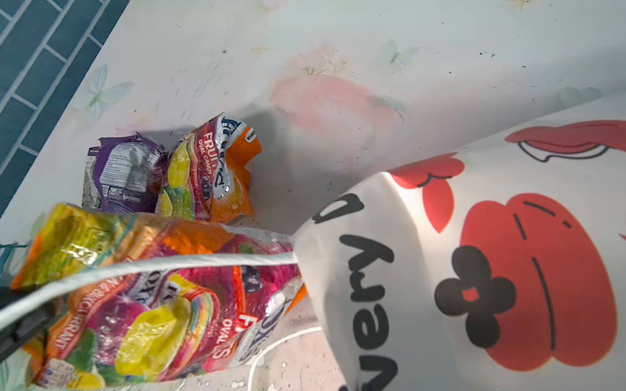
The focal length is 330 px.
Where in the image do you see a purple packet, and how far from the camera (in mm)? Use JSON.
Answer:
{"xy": [121, 174], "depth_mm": 397}

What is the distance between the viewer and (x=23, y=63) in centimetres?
60.5

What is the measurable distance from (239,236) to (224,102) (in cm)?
32.0

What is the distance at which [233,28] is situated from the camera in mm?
526

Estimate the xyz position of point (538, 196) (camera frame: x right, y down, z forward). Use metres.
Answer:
(0.080, 0.000, 0.109)

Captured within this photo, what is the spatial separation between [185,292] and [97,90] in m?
0.548

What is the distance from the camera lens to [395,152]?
345 millimetres

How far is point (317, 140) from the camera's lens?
1.274 feet

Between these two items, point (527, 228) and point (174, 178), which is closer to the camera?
point (527, 228)

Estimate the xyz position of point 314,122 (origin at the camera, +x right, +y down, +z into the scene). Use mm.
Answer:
(5, -79, 401)

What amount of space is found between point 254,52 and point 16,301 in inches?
15.97

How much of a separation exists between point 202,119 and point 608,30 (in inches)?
18.68

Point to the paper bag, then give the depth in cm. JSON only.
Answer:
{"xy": [589, 261], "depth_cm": 9.6}

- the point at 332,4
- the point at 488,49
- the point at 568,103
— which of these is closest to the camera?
the point at 568,103

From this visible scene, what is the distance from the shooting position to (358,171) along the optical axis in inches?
13.86

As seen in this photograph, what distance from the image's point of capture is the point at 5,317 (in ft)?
0.485

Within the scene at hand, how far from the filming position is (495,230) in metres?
0.105

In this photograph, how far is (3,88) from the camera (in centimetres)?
58.9

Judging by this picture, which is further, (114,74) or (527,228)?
(114,74)
